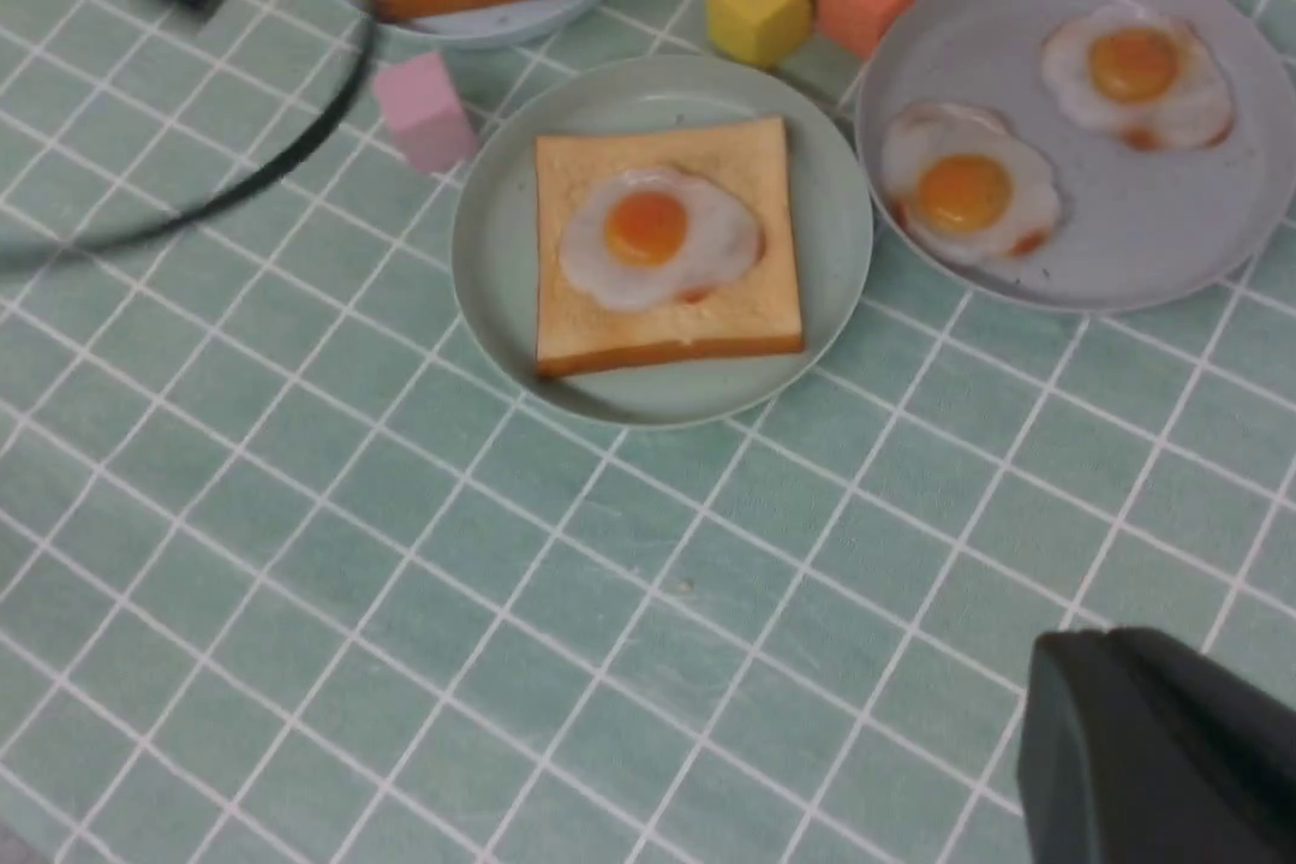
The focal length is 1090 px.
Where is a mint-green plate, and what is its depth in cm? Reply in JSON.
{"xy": [654, 93], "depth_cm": 55.2}
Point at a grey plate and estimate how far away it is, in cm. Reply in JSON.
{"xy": [1171, 213], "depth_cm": 48.7}
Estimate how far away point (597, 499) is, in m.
0.48
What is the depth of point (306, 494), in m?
0.50
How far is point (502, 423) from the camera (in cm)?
49.7
